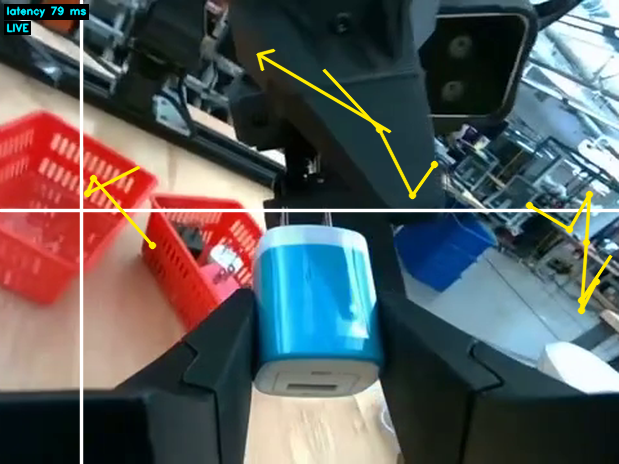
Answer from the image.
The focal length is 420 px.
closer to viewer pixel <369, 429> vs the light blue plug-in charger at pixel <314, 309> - the light blue plug-in charger at pixel <314, 309>
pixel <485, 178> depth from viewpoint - 5.334 m
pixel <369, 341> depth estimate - 0.089 m
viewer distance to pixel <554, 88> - 4.893 m
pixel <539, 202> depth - 5.224 m
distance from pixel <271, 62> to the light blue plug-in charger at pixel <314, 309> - 0.060 m
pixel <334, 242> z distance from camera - 0.099 m
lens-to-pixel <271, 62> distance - 0.102 m
